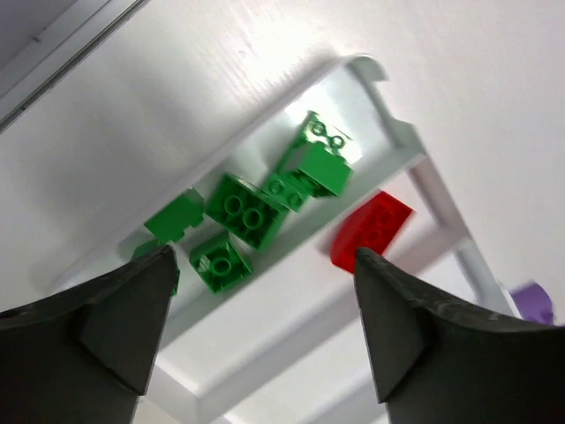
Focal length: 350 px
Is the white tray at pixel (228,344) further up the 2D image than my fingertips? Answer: Nope.
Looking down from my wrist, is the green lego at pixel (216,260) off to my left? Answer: Yep
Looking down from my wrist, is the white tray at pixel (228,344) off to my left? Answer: Yep
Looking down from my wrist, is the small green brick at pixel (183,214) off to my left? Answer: Yep
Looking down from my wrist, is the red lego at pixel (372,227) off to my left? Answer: Nope
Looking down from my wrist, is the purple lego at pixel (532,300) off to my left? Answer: Nope
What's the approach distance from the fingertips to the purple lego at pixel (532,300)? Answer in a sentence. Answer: Moving straight along its axis, the tool tip reaches the level of the purple lego at pixel (532,300) after 62 millimeters.
